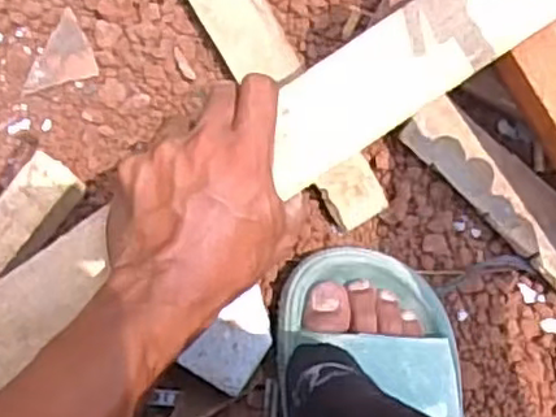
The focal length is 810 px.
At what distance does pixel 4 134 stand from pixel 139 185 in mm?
227

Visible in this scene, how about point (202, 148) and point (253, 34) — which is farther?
point (253, 34)

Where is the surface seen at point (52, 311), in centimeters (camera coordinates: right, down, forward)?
(-12.7, 5.8, 45.8)

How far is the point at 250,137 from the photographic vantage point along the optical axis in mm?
434

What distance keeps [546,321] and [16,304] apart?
367 mm

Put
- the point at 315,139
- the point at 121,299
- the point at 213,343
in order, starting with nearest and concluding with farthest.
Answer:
the point at 121,299
the point at 315,139
the point at 213,343

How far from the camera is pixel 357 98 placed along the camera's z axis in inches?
18.03

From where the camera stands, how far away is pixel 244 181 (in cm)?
42.7

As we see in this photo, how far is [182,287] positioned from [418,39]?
19.3 cm

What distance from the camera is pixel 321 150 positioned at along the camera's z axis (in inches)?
18.11

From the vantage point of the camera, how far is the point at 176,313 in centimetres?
39.4

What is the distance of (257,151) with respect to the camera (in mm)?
434

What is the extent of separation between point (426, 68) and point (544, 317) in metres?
0.23

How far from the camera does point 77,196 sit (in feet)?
1.92

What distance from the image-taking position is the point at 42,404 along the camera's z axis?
1.085 ft

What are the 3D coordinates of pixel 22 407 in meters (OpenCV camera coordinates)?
(-0.104, 0.081, 0.329)

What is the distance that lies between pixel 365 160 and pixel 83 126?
0.21m

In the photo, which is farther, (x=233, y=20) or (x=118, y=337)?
(x=233, y=20)

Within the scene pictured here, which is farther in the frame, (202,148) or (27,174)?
(27,174)

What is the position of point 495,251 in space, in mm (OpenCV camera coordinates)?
(158, 31, 581)

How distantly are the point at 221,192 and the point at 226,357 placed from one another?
0.15 m

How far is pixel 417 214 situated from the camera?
58.7 cm

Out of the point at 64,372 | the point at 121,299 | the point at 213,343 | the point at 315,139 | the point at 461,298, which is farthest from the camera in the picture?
the point at 461,298
